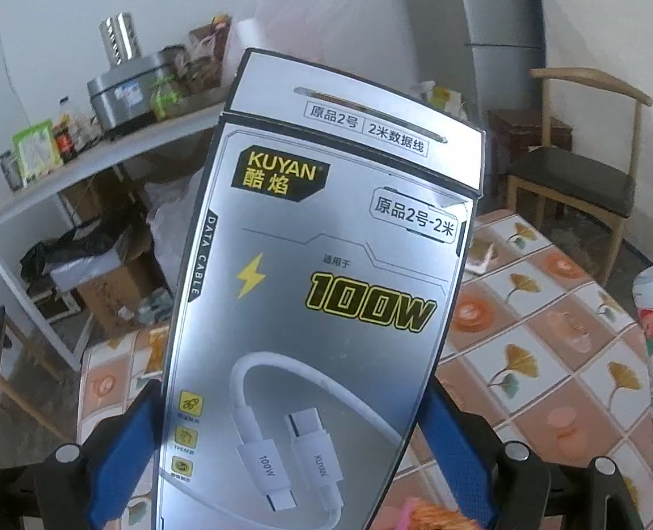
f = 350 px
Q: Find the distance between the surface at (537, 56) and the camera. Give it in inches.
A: 54.7 inches
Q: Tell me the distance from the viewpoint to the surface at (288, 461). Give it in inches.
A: 3.7 inches
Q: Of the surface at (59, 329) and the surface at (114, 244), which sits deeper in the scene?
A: the surface at (59, 329)
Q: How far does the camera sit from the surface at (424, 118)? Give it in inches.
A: 3.9 inches
